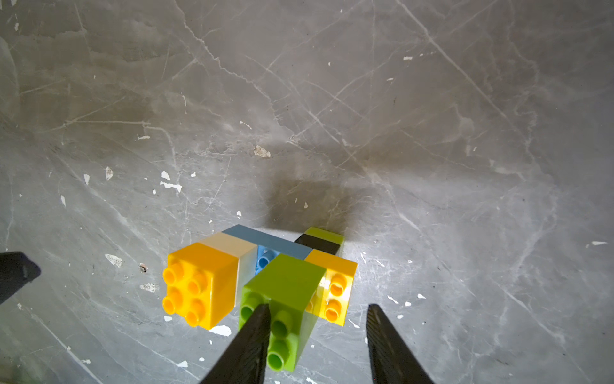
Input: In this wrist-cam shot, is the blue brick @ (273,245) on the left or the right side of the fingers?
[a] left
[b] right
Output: [a] left
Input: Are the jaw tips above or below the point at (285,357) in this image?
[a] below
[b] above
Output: [b] above
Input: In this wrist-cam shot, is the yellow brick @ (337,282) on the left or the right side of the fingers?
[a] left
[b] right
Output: [b] right
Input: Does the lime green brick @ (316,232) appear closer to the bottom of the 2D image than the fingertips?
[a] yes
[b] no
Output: [b] no
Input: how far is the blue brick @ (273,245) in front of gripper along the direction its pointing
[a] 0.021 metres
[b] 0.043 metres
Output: [b] 0.043 metres
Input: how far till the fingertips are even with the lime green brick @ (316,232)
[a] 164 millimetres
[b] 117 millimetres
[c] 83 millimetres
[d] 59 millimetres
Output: [c] 83 millimetres
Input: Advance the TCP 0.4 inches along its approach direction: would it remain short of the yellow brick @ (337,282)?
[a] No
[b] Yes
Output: [b] Yes
